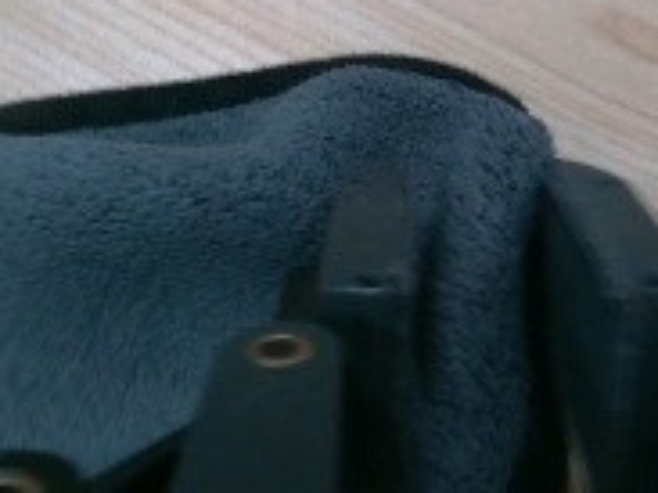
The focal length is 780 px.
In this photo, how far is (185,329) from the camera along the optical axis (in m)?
0.10

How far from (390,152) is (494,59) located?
39 mm

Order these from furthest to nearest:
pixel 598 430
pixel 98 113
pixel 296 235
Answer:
pixel 98 113, pixel 296 235, pixel 598 430

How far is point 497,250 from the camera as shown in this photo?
0.09 m

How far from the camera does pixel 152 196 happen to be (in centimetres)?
9.9

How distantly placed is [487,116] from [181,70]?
0.199ft

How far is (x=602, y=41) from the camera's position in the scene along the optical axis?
12.4 cm

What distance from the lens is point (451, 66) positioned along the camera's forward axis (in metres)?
0.12

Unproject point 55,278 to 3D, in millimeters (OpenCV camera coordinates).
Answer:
(-33, 4, 100)

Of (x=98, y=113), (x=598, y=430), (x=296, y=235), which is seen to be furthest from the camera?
(x=98, y=113)

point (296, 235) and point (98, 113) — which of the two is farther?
point (98, 113)

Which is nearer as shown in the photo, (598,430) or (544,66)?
(598,430)

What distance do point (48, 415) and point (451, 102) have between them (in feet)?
0.20

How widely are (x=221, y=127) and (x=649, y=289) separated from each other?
0.06m

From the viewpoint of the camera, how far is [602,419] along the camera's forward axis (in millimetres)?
75

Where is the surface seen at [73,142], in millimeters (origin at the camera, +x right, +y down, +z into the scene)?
(-33, -14, 106)

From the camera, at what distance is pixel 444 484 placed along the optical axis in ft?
0.28

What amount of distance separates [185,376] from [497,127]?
0.158ft

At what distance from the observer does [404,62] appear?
4.89 inches

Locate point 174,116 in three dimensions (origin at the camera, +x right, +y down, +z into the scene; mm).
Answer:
(-22, -19, 114)

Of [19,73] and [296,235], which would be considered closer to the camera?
[296,235]

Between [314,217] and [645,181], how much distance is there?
0.05 meters

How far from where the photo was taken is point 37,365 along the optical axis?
0.326ft
